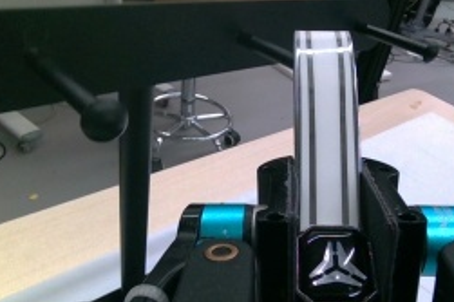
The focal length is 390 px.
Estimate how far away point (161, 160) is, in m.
1.392
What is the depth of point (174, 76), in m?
0.126
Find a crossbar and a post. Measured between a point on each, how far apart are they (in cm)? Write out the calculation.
Crossbar: pixel (127, 33), depth ≈ 10.9 cm
Post: pixel (136, 181), depth ≈ 15.5 cm
Difference in the image plane ≈ 4.5 cm
Depth difference = 15.5 - 10.9 = 4.6 cm
Total distance = √(difference in the image plane² + depth difference²) = √(4.5² + 4.6²) = 6.4 cm
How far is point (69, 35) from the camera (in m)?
0.099
